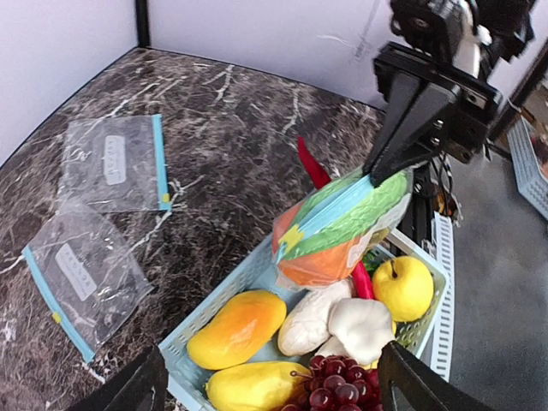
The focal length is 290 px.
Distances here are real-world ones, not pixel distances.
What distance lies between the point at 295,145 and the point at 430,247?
11.52 inches

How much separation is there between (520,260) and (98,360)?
74.1 cm

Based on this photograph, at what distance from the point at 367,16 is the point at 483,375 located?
0.729m

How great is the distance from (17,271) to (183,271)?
0.844 feet

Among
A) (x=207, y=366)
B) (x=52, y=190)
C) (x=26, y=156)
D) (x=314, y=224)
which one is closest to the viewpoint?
(x=314, y=224)

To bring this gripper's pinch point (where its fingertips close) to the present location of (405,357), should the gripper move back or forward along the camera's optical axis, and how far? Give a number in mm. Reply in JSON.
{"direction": "back", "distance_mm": 17}

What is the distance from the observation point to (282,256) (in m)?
0.182

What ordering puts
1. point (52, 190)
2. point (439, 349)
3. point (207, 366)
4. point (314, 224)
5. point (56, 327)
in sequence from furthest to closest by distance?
1. point (52, 190)
2. point (439, 349)
3. point (56, 327)
4. point (207, 366)
5. point (314, 224)

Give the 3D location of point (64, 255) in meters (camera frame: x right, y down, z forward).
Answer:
(-0.270, 0.065, 0.325)

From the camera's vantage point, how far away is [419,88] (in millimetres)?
171

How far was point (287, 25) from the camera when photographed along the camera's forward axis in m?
0.617

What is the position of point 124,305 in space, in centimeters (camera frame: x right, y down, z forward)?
(-17.3, 12.0, 31.5)

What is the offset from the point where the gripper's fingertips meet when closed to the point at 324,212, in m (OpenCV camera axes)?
(0.033, -0.050, 0.086)

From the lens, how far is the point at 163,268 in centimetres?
35.7

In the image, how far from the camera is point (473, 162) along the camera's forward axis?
58.5cm

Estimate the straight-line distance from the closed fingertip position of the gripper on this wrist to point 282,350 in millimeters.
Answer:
227

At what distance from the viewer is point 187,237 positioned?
387mm

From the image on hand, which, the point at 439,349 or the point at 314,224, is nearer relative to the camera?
the point at 314,224

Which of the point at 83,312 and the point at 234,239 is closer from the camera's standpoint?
the point at 83,312

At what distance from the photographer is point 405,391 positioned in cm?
6.9

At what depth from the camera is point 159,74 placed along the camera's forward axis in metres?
0.603

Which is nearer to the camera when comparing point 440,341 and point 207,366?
point 207,366

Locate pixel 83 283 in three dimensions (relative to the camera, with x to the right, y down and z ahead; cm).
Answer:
(-23.1, 9.7, 31.3)

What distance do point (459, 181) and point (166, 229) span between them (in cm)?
57.6

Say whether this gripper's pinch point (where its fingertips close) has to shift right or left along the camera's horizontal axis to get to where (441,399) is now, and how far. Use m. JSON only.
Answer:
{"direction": "right", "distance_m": 0.041}

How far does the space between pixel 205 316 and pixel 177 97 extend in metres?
0.455

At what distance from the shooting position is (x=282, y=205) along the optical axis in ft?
1.440
